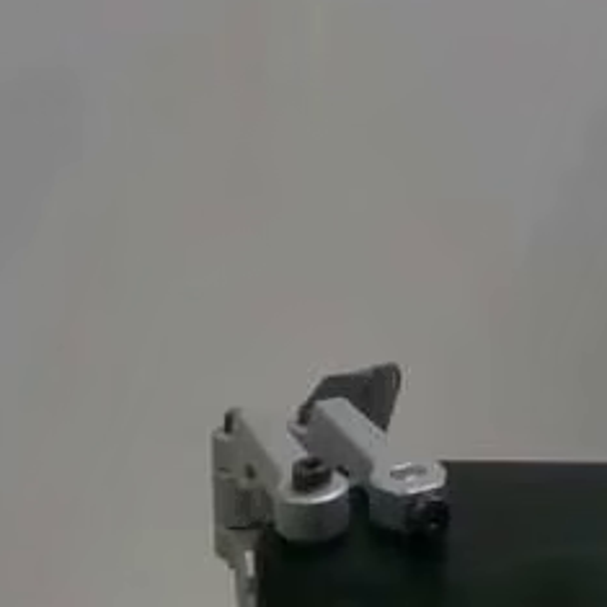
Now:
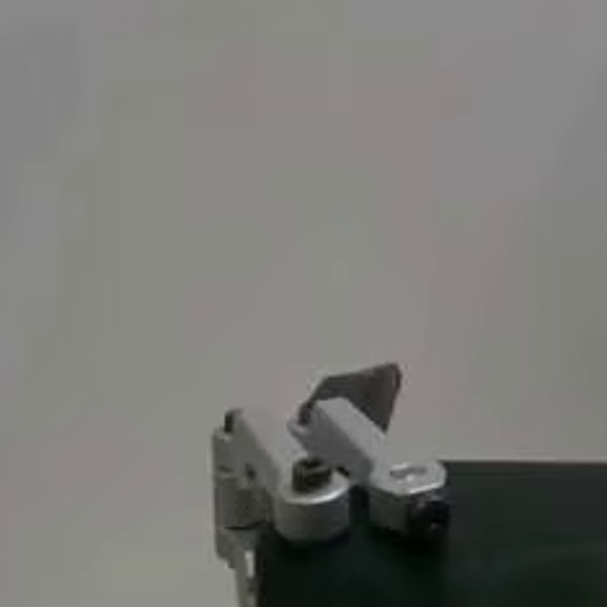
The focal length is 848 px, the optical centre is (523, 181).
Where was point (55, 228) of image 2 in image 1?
[55, 267]
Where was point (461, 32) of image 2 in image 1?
[463, 65]
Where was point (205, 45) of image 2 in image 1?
[206, 81]
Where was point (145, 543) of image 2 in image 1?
[145, 589]
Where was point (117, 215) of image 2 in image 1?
[117, 254]
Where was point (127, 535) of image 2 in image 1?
[126, 581]
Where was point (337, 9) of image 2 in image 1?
[338, 43]
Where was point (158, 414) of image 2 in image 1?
[158, 456]
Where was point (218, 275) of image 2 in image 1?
[219, 313]
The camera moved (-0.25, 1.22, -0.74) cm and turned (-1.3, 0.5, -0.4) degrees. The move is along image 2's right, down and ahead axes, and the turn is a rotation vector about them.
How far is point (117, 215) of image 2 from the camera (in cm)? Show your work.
Match in image 1: (117, 254)
Lens distortion: small
With the camera's turn undone = (117, 254) rotated by (1.3, -0.5, 0.4) degrees = (108, 232)
Shift in y = 232 - 215 = 17 px
Pixels from centre = 232 - 181 = 51 px
Depth = (focal length · move down - pixels from centre · move ahead) / shift = (848 · 1.22 - 51 · (-0.74)) / 17 = (1034.56 - (-37.74)) / 17 = 1072.3 / 17 = 63.1 cm
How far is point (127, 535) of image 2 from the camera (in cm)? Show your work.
Match in image 1: (126, 581)
Lens distortion: small
With the camera's turn undone = (126, 581) rotated by (1.3, -0.5, 0.4) degrees = (118, 557)
Shift in y = 557 - 535 = 22 px
Pixels from centre = 557 - 181 = 376 px
Depth = (focal length · move down - pixels from centre · move ahead) / shift = (848 · 1.22 - 376 · (-0.74)) / 22 = (1034.56 - (-278.24)) / 22 = 1312.8 / 22 = 59.7 cm
